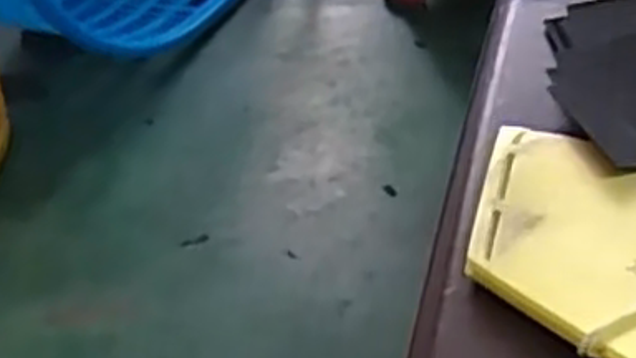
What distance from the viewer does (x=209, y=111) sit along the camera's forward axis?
1734 mm

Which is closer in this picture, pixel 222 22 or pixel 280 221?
pixel 280 221

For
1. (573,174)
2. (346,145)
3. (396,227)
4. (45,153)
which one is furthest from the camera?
(45,153)

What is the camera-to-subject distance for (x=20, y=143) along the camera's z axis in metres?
1.755

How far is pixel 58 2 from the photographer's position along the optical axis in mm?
1720

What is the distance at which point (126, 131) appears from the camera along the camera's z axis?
67.27 inches

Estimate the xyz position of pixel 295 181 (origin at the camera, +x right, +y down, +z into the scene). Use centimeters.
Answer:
(-3.0, 0.4, 155.3)

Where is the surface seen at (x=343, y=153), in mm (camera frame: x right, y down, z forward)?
(36, -35, 1548)

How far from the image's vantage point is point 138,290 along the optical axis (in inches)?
57.41

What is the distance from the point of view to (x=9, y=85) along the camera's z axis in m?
1.824

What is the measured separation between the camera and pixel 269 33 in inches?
70.80

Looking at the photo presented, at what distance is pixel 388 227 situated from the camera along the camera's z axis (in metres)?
1.418

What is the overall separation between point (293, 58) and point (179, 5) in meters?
0.252

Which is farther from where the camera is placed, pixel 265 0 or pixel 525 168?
pixel 265 0

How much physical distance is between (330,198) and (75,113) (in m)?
0.513

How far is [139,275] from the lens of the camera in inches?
58.09

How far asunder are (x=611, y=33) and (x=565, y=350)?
150 mm

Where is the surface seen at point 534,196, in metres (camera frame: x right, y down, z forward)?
(0.068, 0.005, 0.349)

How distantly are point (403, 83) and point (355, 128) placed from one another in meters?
0.100

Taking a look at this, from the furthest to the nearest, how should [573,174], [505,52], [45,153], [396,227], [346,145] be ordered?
[45,153]
[346,145]
[396,227]
[505,52]
[573,174]

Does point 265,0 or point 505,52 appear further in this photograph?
point 265,0

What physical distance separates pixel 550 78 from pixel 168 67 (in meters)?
1.466

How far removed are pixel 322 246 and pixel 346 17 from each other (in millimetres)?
529
